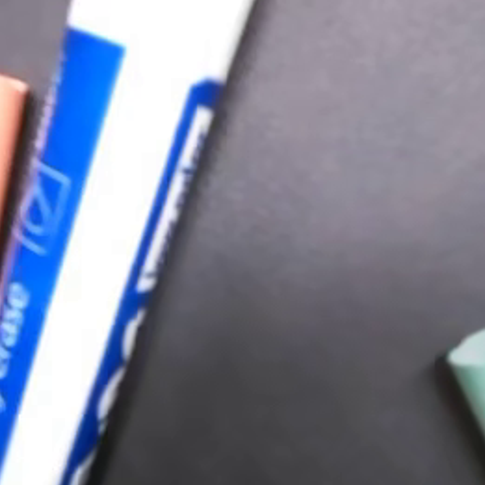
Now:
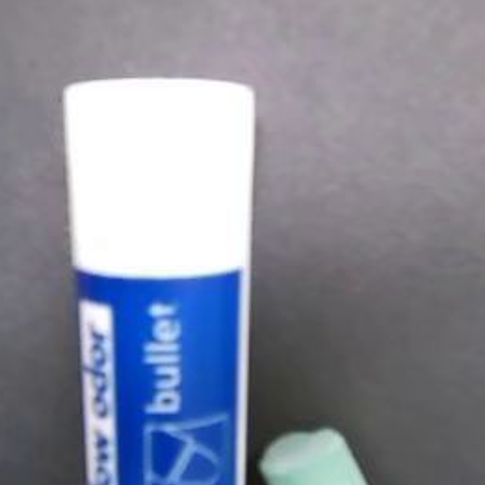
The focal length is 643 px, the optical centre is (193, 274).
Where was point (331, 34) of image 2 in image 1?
out of view
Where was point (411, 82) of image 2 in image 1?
out of view
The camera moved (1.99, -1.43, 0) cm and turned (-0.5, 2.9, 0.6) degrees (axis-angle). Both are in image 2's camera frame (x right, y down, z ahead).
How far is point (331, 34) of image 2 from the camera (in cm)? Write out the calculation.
In image 1: out of view, so can't triangulate
Depth ≈ 6.7 cm
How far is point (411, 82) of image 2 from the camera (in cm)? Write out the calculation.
In image 1: out of view, so can't triangulate
Depth ≈ 6.7 cm
